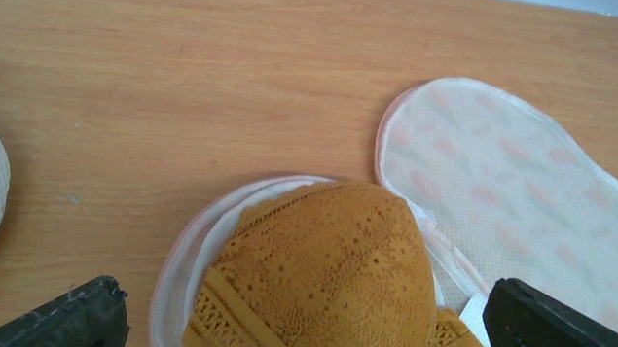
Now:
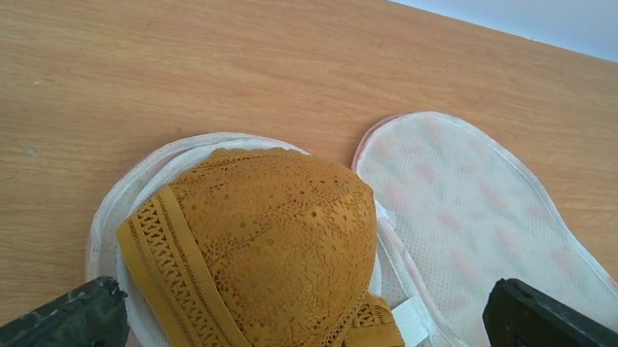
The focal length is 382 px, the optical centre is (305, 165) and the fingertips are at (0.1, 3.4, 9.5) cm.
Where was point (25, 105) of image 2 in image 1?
[67, 150]
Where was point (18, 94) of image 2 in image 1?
[60, 140]
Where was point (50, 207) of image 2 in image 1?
[92, 258]
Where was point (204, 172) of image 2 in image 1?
[244, 242]
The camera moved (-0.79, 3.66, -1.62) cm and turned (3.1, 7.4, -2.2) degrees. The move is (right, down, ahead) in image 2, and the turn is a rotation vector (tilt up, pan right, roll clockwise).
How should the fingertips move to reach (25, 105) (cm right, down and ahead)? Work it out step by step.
In image 1: (67, 150)
Lens distortion: small
With the camera's turn undone = (67, 150) rotated by (-3.1, -7.4, 2.2) degrees = (-7, 159)
Parallax in y = 159 − 105 = 54 px
Pixels from centre = 159 − 165 = -6 px
Depth = (focal length × move down − pixels from centre × move ahead) / parallax = (382 × 3.66 − (-6) × (-1.62)) / 54 = (1398.12 − 9.72) / 54 = 1388.4 / 54 = 25.7 cm
Right of the camera ≈ -19.0 cm
Down from the camera ≈ -4.1 cm
From the fingertips = (right, down, depth) − fingertips = (-19.0, -4.1, 25.7) − (0.1, 3.4, 9.5) = (-19.1, -7.5, 16.2) cm
Would the fingertips close on that exact spot? no
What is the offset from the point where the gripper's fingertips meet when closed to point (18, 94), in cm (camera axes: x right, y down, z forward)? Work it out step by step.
In image 1: (60, 140)
Lens distortion: small
With the camera's turn undone = (60, 140) rotated by (-3.1, -7.4, 2.2) degrees = (-15, 148)
Parallax in y = 148 − 94 = 54 px
Pixels from centre = 148 − 165 = -17 px
Depth = (focal length × move down − pixels from centre × move ahead) / parallax = (382 × 3.66 − (-17) × (-1.62)) / 54 = (1398.12 − 27.54) / 54 = 1370.58 / 54 = 25.4 cm
Right of the camera ≈ -19.3 cm
Down from the camera ≈ -4.8 cm
From the fingertips = (right, down, depth) − fingertips = (-19.3, -4.8, 25.4) − (0.1, 3.4, 9.5) = (-19.4, -8.2, 15.9) cm
Would the fingertips close on that exact spot? no
